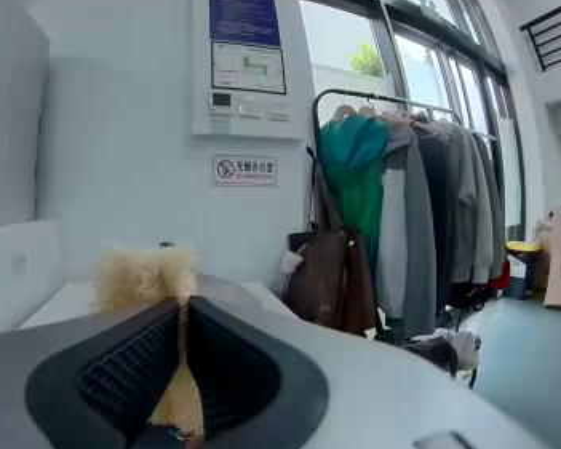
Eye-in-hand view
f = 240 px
- camera-to-spot at <254, 326> distance: 88 mm.
- lens-to-spot at <216, 272> distance: 867 mm.
- depth at the spot at <346, 323>: 694 mm.
- the spot at <67, 101> observed depth: 551 mm.
- spatial distance the spot at <67, 101> to the spot at <216, 272>: 847 mm.
- the spot at <214, 326> observed depth: 91 mm.
- farther from lens, the spot at <320, 227> or the spot at <190, 162>: The spot at <320, 227>.
- distance the spot at <254, 326> to the spot at <346, 323>: 678 mm.
